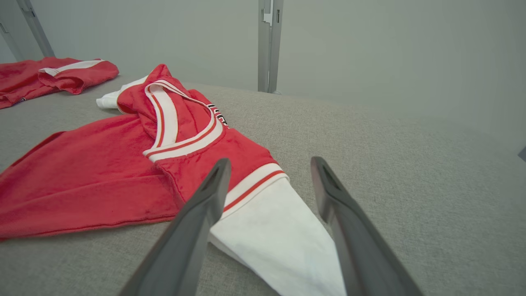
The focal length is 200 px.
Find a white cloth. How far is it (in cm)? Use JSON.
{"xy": [271, 235], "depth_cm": 14.7}
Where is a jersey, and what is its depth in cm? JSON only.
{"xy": [114, 173], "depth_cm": 21.1}
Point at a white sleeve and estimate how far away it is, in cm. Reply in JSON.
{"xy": [107, 103], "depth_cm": 32.2}
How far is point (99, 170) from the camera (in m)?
0.209
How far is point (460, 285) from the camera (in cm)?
14.9
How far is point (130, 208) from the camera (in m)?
0.177
